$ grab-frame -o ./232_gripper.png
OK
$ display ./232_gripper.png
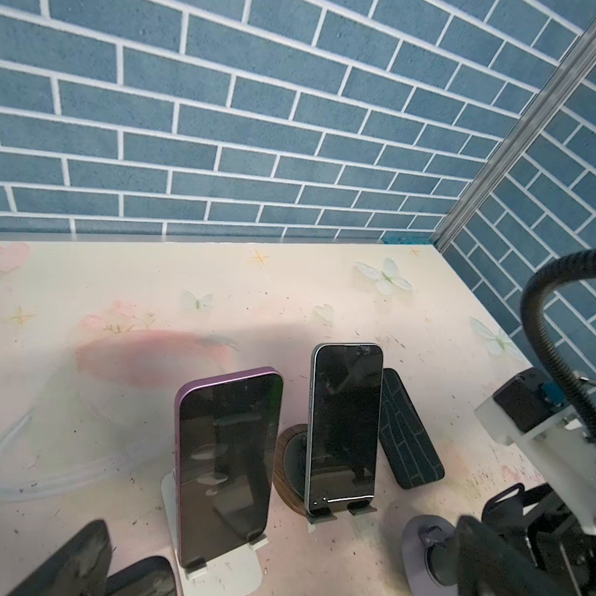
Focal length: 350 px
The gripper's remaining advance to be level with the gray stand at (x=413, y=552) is 14 cm.
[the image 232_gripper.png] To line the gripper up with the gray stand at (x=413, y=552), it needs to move 13 cm to the right.
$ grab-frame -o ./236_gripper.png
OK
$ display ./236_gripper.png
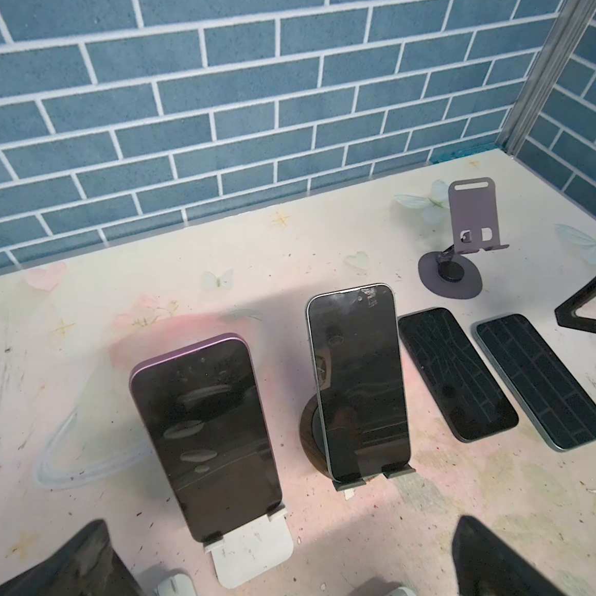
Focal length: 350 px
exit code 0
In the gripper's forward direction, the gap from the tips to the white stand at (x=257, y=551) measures 11 cm.
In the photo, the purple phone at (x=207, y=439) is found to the left of the gripper.
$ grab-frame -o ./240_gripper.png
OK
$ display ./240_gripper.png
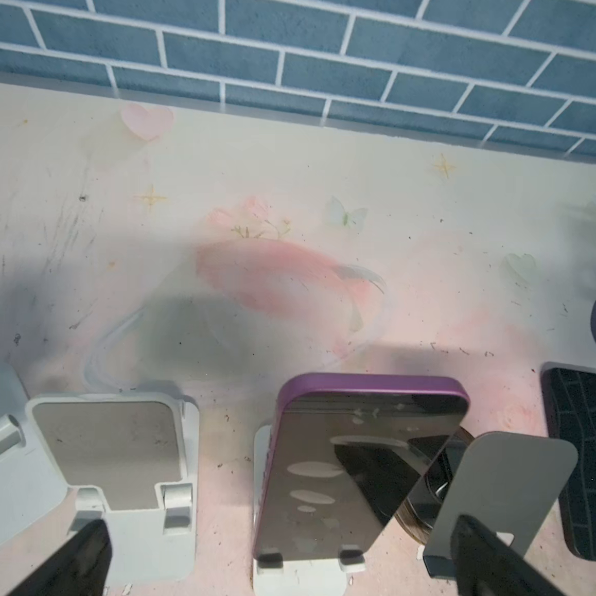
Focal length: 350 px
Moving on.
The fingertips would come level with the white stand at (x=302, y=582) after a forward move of 8 cm.
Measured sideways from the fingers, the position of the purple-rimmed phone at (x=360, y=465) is 3 cm to the right.
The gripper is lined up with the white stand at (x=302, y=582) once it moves 1 cm to the right and 17 cm down.
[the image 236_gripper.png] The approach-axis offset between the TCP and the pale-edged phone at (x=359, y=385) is 16 cm.
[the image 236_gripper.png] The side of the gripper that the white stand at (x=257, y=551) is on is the left.
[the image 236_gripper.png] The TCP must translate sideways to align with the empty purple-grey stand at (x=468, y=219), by 22 cm to the right.
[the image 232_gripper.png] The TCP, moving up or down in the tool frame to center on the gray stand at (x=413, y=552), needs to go 24 cm down.
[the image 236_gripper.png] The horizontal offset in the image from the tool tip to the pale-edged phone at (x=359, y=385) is 6 cm to the right.
